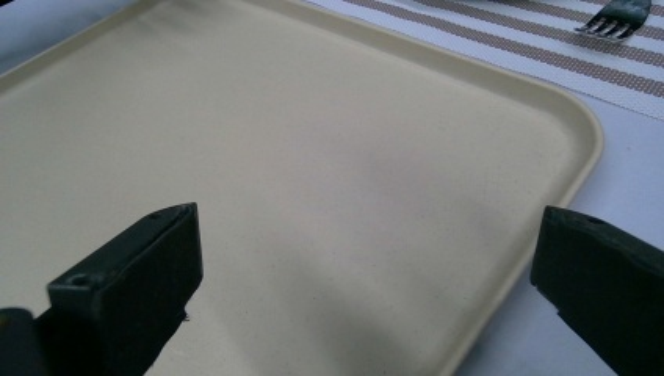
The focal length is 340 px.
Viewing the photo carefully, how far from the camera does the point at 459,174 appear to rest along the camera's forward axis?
0.157 meters

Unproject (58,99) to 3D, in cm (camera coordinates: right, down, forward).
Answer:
(-21.1, -6.8, 26.1)

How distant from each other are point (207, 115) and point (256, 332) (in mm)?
141

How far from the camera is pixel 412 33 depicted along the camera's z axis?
228 mm

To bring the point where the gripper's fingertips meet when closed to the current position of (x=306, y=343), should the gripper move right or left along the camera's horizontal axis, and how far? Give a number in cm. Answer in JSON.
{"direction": "left", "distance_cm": 1.8}

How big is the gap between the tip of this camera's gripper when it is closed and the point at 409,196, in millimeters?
51

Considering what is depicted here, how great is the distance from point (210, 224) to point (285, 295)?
0.182 feet

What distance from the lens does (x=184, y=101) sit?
0.230 meters

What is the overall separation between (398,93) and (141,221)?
157 millimetres

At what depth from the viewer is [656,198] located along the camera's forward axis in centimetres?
13.8

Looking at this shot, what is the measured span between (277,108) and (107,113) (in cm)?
13.0

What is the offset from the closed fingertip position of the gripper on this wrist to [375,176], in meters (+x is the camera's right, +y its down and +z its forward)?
(0.012, -0.012, 0.053)

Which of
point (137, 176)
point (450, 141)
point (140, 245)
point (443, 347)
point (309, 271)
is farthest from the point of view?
point (137, 176)

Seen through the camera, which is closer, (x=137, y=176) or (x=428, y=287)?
(x=428, y=287)

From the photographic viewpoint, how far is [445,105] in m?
0.182

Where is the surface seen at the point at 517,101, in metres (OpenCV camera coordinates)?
(0.095, -0.044, 0.173)

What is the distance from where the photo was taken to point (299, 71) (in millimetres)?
223

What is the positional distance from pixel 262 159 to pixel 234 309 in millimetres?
80

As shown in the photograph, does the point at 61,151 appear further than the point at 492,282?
Yes

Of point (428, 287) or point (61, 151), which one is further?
point (61, 151)

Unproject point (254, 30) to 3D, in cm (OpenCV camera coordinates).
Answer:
(-6.0, -12.2, 26.3)

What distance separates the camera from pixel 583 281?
71 mm

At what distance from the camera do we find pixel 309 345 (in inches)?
5.06

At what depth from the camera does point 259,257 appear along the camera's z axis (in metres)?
0.153

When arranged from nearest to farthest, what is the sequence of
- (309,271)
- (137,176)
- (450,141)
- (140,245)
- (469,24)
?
(140,245)
(309,271)
(450,141)
(137,176)
(469,24)

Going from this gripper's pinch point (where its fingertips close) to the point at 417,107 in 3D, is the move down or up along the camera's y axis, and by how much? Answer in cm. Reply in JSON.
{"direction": "up", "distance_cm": 5.0}

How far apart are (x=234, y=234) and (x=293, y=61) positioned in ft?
0.422
